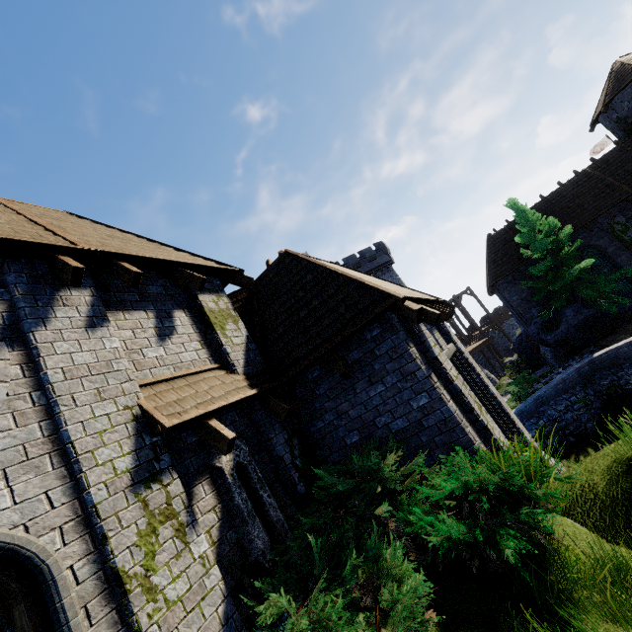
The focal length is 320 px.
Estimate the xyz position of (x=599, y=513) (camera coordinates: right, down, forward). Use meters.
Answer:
(4.31, 2.99, 4.80)

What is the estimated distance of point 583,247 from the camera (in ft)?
68.6

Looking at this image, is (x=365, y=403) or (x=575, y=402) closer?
(x=365, y=403)

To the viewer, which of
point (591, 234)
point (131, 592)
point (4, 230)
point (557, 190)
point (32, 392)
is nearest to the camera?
point (131, 592)

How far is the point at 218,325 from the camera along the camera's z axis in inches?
260

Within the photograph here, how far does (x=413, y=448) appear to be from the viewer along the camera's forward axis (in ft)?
18.9

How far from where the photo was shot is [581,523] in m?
4.89

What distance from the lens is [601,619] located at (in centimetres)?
291

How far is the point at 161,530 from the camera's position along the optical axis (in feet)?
12.1

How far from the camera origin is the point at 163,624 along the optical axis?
3221 mm

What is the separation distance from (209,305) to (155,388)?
235 cm

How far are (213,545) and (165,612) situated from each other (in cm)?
95

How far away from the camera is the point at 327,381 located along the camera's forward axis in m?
6.53

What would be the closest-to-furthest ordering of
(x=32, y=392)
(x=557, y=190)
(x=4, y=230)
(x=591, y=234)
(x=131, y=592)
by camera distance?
(x=131, y=592), (x=32, y=392), (x=4, y=230), (x=591, y=234), (x=557, y=190)

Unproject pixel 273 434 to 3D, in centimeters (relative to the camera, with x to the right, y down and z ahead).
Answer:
(-81, 221, 592)

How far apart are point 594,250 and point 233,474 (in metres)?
26.3

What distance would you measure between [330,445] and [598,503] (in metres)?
4.41

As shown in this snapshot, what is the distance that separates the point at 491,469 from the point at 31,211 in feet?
30.1

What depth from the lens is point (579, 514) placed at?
4.98m

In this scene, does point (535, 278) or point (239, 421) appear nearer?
point (239, 421)

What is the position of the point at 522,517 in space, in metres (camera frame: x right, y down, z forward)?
(2.18, 2.12, 3.32)

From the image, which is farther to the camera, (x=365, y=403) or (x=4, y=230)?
(x=365, y=403)

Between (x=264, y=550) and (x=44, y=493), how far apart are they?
2.87 meters
